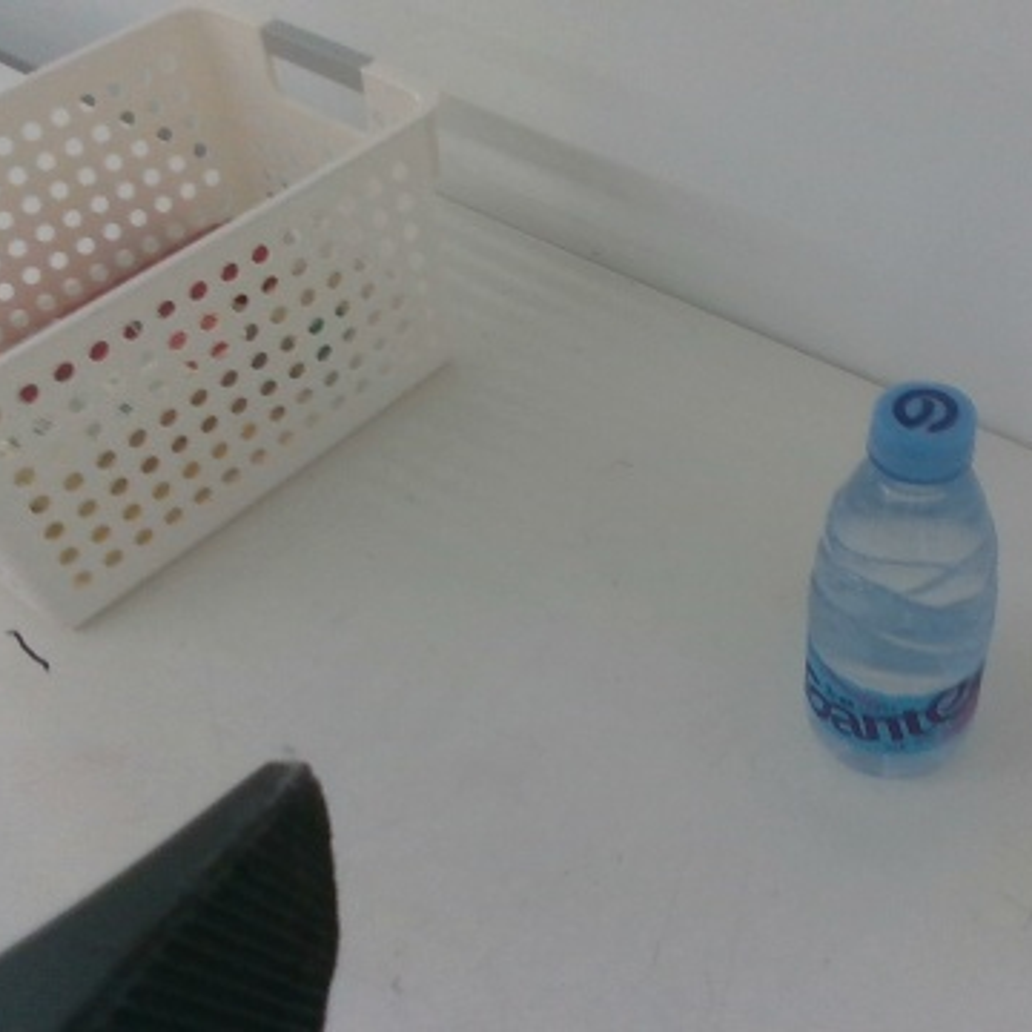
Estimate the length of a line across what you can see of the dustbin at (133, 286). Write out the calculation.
Physical size ≈ 21.4 cm
Edge pixels: (0, 96), (273, 486)
Size in the image = √((273 - 0)² + (486 - 96)²) = 476 px
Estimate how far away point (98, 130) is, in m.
0.637
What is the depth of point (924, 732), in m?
0.461
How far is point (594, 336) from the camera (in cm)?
68.0
